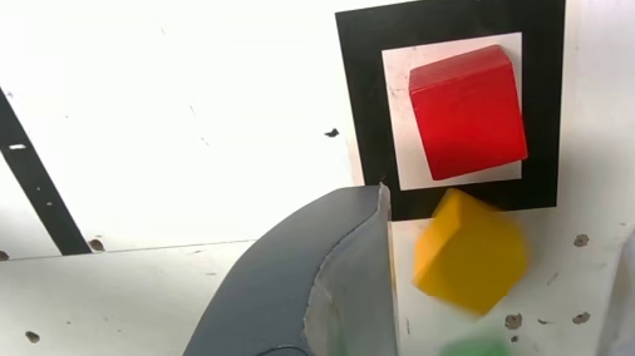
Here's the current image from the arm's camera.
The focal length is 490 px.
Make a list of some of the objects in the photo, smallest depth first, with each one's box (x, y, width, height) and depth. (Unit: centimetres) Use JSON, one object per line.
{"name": "red cube", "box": [409, 45, 118, 136], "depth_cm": 18.7}
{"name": "yellow cube", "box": [414, 189, 114, 126], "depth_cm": 23.6}

